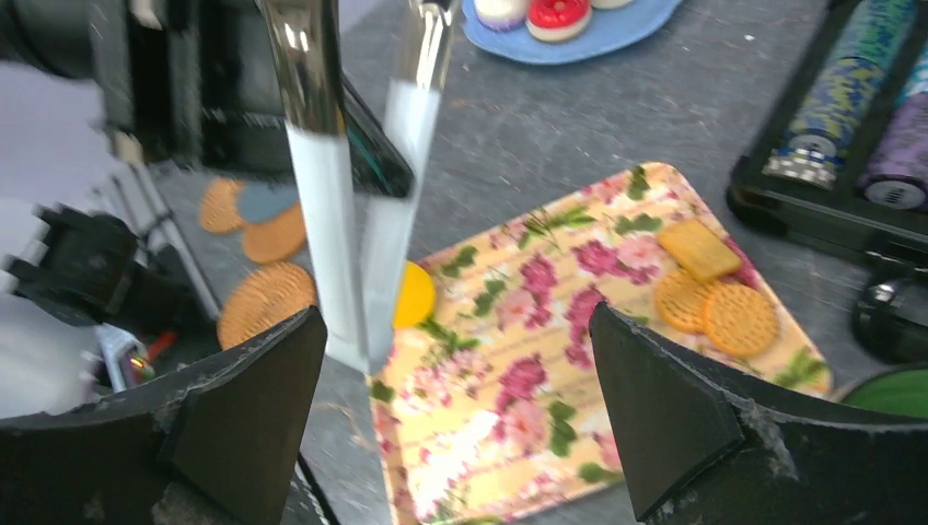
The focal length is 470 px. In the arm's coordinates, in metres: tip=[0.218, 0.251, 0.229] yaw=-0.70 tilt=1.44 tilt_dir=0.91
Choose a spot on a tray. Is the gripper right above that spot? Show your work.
Tray: pixel (497, 354)
Where the gripper would land: (554, 442)
Error right in the picture ≈ -0.037 m
Error up in the picture ≈ 0.067 m
Picture right, in the arm's axes = (cos(yaw), sin(yaw)) = (cos(-0.70), sin(-0.70)) = (0.765, -0.644)
Picture up, in the arm's axes = (-sin(yaw), cos(yaw)) = (0.644, 0.765)
Move = error right * picture right + error up * picture up = -0.037 * (0.765, -0.644) + 0.067 * (0.644, 0.765) = (0.015, 0.075) m
Goal = tip + move = (0.218, 0.251) + (0.015, 0.075) = (0.233, 0.326) m
Length of the move = sqrt(0.015^2 + 0.075^2) = 0.076 m
Lined up (within 0.02 m)? 0.076 >= 0.02, so no
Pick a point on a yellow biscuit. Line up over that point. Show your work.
Yellow biscuit: pixel (687, 240)
Where the gripper would land: (554, 442)
Error right in the picture ≈ 0.114 m
Error up in the picture ≈ 0.133 m
Picture right, in the arm's axes = (cos(yaw), sin(yaw)) = (cos(-0.70), sin(-0.70)) = (0.765, -0.644)
Picture up, in the arm's axes = (-sin(yaw), cos(yaw)) = (0.644, 0.765)
Move = error right * picture right + error up * picture up = 0.114 * (0.765, -0.644) + 0.133 * (0.644, 0.765) = (0.173, 0.028) m
Goal = tip + move = (0.218, 0.251) + (0.173, 0.028) = (0.391, 0.279) m
Length of the move = sqrt(0.173^2 + 0.028^2) = 0.175 m
Lined up before moving (within 0.02 m)? 0.175 >= 0.02, so no
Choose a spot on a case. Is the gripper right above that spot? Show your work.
Case: pixel (858, 230)
Where the gripper would land: (554, 442)
Error right in the picture ≈ 0.206 m
Error up in the picture ≈ 0.105 m
Picture right, in the arm's axes = (cos(yaw), sin(yaw)) = (cos(-0.70), sin(-0.70)) = (0.765, -0.644)
Picture up, in the arm's axes = (-sin(yaw), cos(yaw)) = (0.644, 0.765)
Move = error right * picture right + error up * picture up = 0.206 * (0.765, -0.644) + 0.105 * (0.644, 0.765) = (0.225, -0.052) m
Goal = tip + move = (0.218, 0.251) + (0.225, -0.052) = (0.443, 0.199) m
Length of the move = sqrt(0.225^2 + (-0.052)^2) = 0.231 m
Lined up (within 0.02 m)? 0.231 >= 0.02, so no
